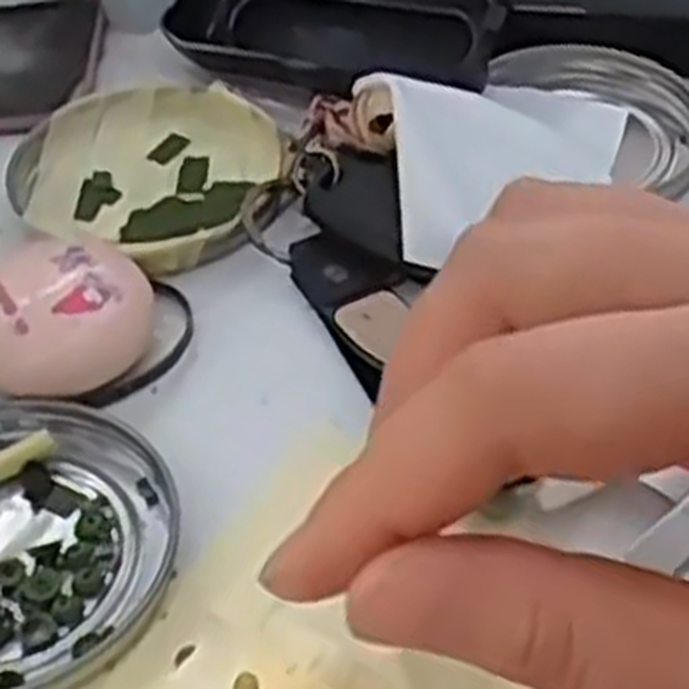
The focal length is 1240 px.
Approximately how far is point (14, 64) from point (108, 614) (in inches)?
8.45

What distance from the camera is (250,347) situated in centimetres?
32.9

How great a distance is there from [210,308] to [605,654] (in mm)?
198

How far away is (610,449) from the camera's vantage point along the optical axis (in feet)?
0.515

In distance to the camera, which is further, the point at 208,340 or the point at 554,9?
the point at 554,9

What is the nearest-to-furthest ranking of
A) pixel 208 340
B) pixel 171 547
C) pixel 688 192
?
pixel 171 547 → pixel 208 340 → pixel 688 192

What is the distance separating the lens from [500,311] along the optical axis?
17.5 cm

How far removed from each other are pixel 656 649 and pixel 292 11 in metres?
0.313

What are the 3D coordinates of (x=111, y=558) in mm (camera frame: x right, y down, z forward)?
(-52, 48, 282)

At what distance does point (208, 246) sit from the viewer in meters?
0.350

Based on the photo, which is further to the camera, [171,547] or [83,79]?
[83,79]

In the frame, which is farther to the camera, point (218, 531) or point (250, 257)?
point (250, 257)

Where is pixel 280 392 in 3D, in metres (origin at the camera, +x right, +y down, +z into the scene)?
(-0.016, 0.012, 0.316)

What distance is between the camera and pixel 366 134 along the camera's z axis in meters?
0.348

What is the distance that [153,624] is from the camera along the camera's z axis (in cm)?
27.1

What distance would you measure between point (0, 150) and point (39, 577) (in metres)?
0.159

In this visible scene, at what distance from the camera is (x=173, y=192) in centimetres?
37.4

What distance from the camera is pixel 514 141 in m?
0.352

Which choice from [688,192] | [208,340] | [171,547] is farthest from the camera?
[688,192]

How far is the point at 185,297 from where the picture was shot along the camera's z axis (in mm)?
342

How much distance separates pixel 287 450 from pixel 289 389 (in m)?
0.020

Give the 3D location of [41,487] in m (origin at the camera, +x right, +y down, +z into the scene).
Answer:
(-0.071, 0.033, 0.296)

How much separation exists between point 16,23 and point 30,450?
0.641 ft
